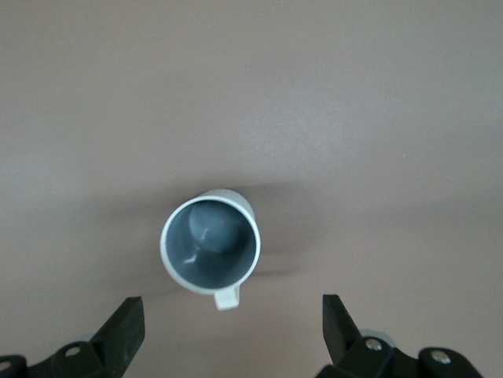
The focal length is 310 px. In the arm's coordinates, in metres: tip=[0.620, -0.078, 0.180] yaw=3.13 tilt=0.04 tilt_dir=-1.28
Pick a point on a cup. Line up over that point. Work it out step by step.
Cup: at (210, 236)
Going straight down, the gripper lands at: (244, 231)
Gap right in the picture ≈ -0.038 m
Gap up in the picture ≈ -0.005 m
Picture right, in the arm's axes = (cos(yaw), sin(yaw)) = (cos(3.13), sin(3.13)) = (-1.000, 0.012)
Picture up, in the arm's axes = (-sin(yaw), cos(yaw)) = (-0.012, -1.000)
Move = gap right × picture right + gap up × picture up = -0.038 × (-1.000, 0.012) + (-0.005) × (-0.012, -1.000) = (0.038, 0.005) m
Goal = tip + move = (0.620, -0.078) + (0.038, 0.005) = (0.658, -0.073) m
Length of the move = √(0.038² + 0.005²) = 0.038 m
Already lined up (within 0.02 m)? 0.038 ≥ 0.02, so no
